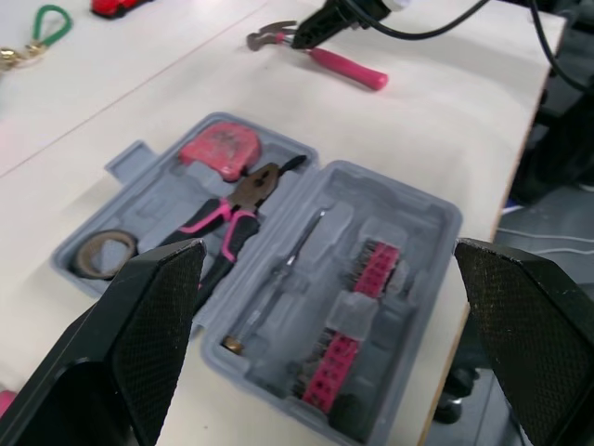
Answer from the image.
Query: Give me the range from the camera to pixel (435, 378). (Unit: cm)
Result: 23.2 cm
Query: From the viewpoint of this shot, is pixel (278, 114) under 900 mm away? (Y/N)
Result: Y
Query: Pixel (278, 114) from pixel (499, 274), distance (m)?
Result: 0.331 m
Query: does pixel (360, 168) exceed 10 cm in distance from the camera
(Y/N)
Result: Y
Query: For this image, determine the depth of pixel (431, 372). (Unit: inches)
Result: 9.2 in
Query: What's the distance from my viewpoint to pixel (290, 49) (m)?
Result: 0.461 m
